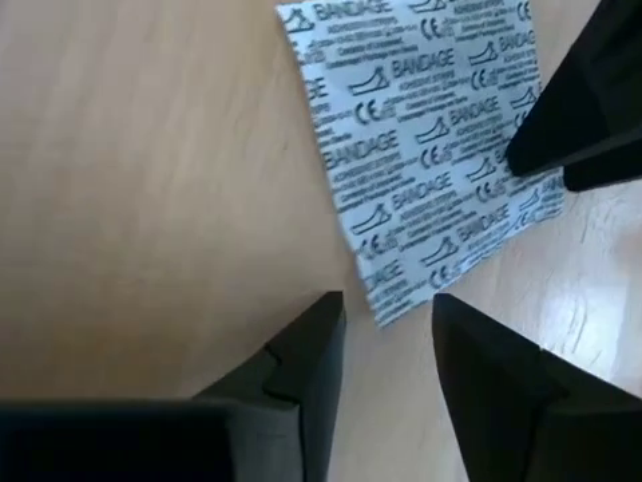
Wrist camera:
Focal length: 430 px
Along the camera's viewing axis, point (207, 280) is 3.8 inches out.
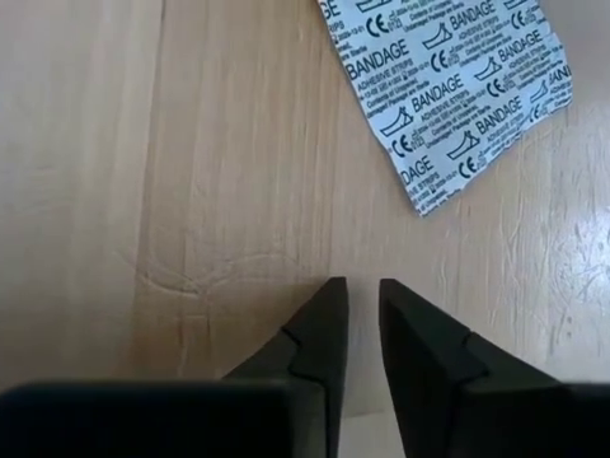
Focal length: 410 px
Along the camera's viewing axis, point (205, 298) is 3.8 inches out.
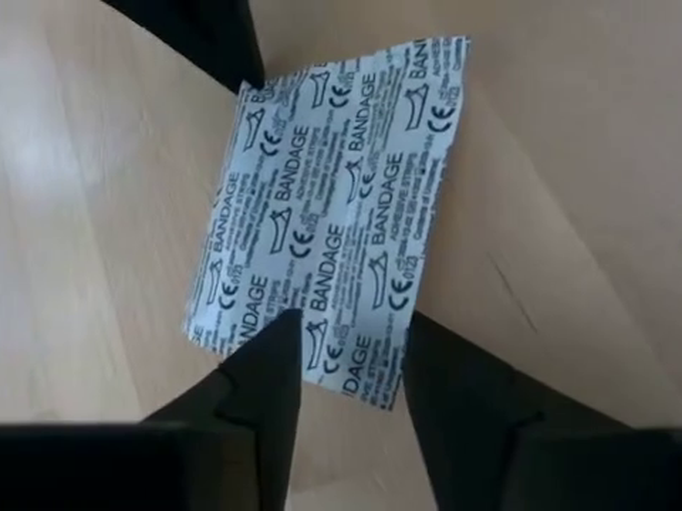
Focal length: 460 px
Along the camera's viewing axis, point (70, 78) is 7.6 inches out.
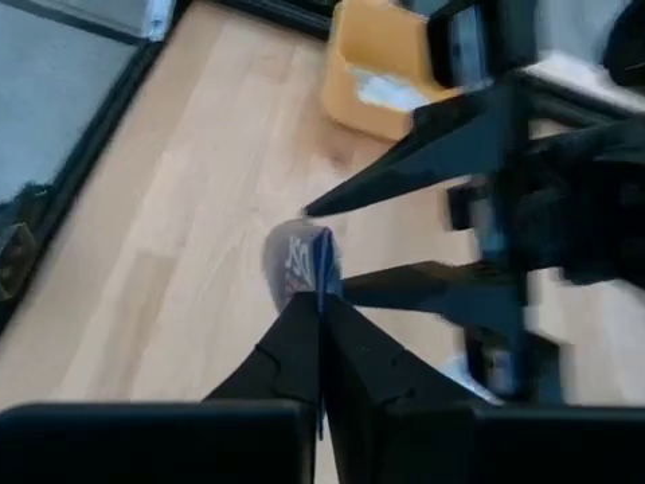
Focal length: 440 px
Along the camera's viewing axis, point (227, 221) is 15.4 inches out.
